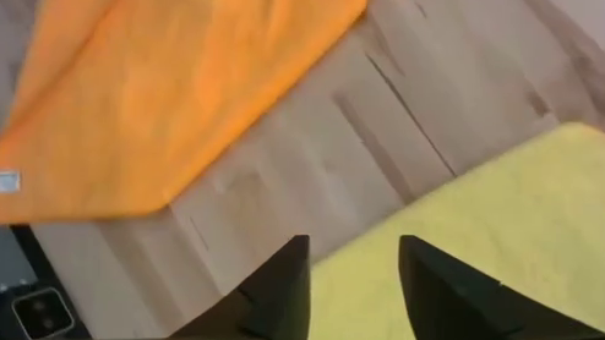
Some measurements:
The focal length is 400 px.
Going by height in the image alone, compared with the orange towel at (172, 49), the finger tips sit lower.
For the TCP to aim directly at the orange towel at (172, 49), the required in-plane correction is 15.3 cm left and 4.4 cm up.
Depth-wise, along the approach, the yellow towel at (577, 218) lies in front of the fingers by 17.2 cm.
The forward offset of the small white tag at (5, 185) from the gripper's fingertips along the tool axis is 27.6 cm.
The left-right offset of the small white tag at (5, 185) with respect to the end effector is 33.4 cm left.
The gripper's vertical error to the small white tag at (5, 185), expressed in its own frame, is 8.5 cm down.
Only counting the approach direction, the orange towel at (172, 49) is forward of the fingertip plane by 29.1 cm.
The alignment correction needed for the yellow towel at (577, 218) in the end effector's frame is 17.7 cm right and 7.2 cm down.
